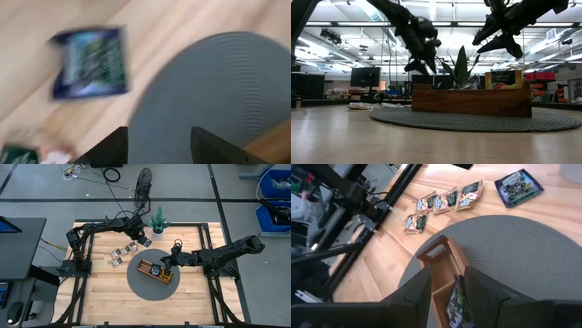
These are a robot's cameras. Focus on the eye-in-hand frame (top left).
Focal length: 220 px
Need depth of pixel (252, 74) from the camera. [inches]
11.3 inches
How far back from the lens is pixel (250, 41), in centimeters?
29.0 centimeters
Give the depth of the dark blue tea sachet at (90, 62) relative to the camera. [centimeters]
19.8 centimeters
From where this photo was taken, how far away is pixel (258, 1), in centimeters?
30.5 centimeters
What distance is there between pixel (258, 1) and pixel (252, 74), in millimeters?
100 millimeters
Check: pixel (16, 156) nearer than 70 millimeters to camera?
no
